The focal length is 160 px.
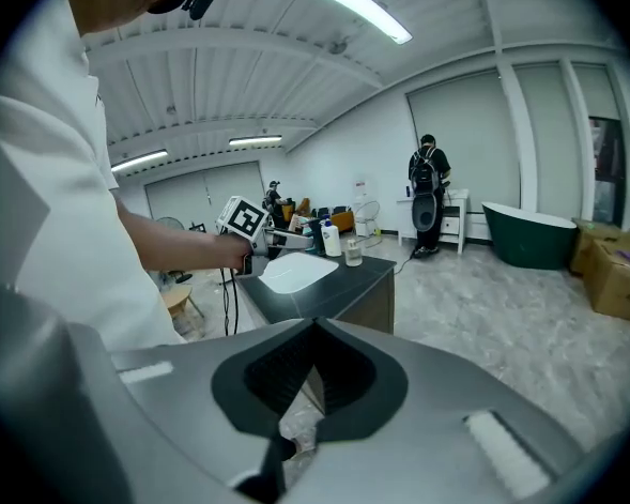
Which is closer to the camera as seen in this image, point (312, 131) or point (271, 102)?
point (271, 102)

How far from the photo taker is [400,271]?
1.819m

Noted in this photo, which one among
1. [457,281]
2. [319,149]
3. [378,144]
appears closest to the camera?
[457,281]

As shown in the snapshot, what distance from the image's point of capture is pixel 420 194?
167.5 cm

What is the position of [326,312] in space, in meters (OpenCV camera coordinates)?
(0.031, 0.165, 0.426)

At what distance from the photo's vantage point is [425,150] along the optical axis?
1.524 metres

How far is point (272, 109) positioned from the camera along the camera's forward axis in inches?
93.91

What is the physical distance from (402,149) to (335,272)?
2.883 metres

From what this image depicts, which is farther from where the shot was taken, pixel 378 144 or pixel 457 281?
pixel 378 144

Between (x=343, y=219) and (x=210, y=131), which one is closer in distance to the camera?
(x=210, y=131)

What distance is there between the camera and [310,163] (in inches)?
166.26

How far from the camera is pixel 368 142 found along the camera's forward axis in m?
2.720

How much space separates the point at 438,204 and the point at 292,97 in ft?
9.542

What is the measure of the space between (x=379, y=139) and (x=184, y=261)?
343.4cm

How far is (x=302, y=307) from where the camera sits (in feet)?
1.526

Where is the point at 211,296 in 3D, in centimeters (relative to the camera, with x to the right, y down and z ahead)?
(-153.5, 68.3, 214.7)

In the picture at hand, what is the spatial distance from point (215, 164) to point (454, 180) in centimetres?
554.7

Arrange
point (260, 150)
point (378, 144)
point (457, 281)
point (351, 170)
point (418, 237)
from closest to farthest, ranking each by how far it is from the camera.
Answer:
1. point (457, 281)
2. point (418, 237)
3. point (378, 144)
4. point (351, 170)
5. point (260, 150)

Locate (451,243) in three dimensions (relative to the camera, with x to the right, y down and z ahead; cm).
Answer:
(213.4, -10.4, 207.5)

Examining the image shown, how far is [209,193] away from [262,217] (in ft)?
16.324

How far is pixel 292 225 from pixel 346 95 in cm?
317.4

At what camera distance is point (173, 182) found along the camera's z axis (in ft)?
11.064

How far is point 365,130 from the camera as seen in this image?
2.641 meters
